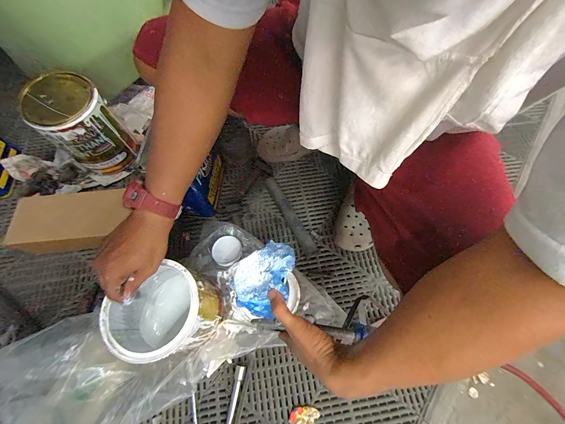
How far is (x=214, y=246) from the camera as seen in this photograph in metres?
0.657

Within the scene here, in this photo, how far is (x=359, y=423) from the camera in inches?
20.98

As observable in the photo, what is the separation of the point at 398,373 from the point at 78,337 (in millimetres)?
562

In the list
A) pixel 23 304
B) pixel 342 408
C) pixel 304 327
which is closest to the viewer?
pixel 304 327

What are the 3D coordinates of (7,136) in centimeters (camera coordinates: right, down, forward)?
(-78.4, -21.5, 72.5)

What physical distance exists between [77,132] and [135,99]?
338 mm

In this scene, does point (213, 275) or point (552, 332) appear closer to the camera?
point (552, 332)

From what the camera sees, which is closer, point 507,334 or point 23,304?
point 507,334

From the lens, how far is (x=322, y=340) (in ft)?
1.066

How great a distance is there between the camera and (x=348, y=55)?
8.60 inches

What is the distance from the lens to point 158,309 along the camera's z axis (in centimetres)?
57.2

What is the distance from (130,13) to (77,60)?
220mm

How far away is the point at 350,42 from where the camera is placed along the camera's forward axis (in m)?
0.207

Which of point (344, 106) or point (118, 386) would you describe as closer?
point (344, 106)

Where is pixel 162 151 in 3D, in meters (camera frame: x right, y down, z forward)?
(-0.163, -0.082, 0.347)

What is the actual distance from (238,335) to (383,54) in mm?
569

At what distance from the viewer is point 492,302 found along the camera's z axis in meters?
0.189

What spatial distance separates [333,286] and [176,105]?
529 mm

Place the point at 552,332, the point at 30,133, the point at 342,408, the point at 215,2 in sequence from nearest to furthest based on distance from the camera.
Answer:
the point at 552,332 < the point at 215,2 < the point at 342,408 < the point at 30,133

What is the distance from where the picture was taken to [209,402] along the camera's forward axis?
547 mm

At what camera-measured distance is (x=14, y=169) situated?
71.8 centimetres

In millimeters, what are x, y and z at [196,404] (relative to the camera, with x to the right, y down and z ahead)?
(-183, 412, 543)

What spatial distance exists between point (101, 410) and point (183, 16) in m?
0.643
